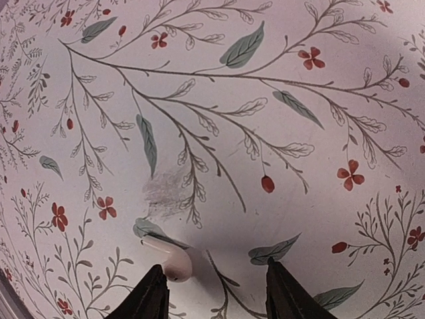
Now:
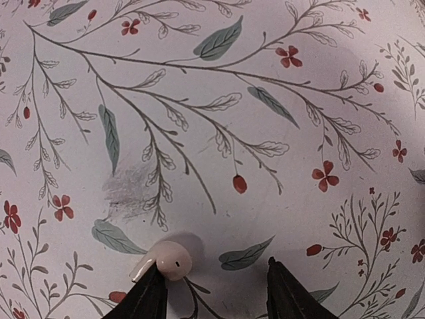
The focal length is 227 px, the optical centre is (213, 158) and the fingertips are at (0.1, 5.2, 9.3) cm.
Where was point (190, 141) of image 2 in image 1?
[221, 146]
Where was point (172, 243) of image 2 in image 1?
[205, 239]
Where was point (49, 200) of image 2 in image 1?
[94, 201]
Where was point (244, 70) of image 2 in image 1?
[269, 75]
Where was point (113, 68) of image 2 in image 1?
[147, 80]
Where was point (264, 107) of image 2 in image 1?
[289, 110]
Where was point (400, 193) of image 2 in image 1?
out of view
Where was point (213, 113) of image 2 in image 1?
[241, 119]
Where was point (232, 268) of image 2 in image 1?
[261, 263]
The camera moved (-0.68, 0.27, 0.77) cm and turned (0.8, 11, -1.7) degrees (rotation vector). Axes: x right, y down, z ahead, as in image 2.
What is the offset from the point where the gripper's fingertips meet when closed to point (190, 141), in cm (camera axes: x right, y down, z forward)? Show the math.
In image 1: (221, 146)
Lens distortion: small
Corrected for the turn = (221, 146) rotated by (-0.8, -11, 1.7) degrees = (177, 149)
Disparity in x = 177 − 190 = -13 px
Pixels from centre = 177 − 213 = -36 px
Depth = (focal length × move right − pixels from centre × move ahead) ÷ disparity = (227 × (-0.68) − (-36) × 0.77) ÷ (-13) = (-154.36 − (-27.72)) ÷ (-13) = -126.64 ÷ (-13) = 9.7 cm
Right of the camera = (x − centre x) × depth ÷ focal length = (190 − 213) × 9.7 ÷ 227 = -1.0 cm
Down from the camera = (y − centre y) × depth ÷ focal length = (141 − 158) × 9.7 ÷ 227 = -0.7 cm
Offset = (right, down, depth) − fingertips = (-1.0, -0.7, 9.7) − (0.1, 5.2, 9.3) = (-1.1, -5.9, 0.4) cm
If I closed now, would that point be between the fingertips? no
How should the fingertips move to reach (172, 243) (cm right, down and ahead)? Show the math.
In image 1: (205, 239)
Lens distortion: too large to triangulate
Depth by eye ≈ 9.6 cm
Right of the camera ≈ -1.8 cm
Down from the camera ≈ 3.8 cm
Offset = (right, down, depth) − fingertips = (-1.8, 3.8, 9.6) − (0.1, 5.2, 9.3) = (-1.9, -1.4, 0.3) cm
If I closed now, would that point be between the fingertips? maybe
